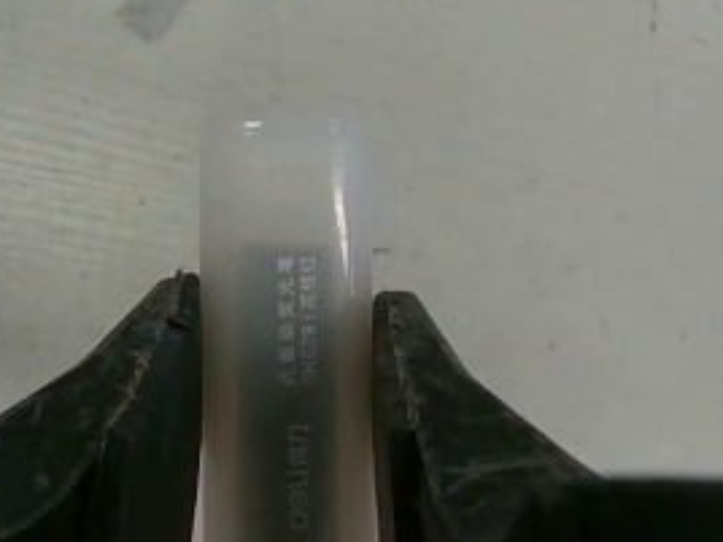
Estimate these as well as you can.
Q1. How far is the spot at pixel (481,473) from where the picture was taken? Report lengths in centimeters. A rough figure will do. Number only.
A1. 8

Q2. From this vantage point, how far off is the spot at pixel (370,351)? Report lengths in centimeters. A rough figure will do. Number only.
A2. 15

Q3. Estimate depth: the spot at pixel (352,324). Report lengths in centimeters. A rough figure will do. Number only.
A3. 14

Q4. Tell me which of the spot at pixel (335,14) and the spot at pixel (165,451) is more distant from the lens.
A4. spot at pixel (335,14)

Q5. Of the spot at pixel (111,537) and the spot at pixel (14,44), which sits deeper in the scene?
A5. spot at pixel (14,44)

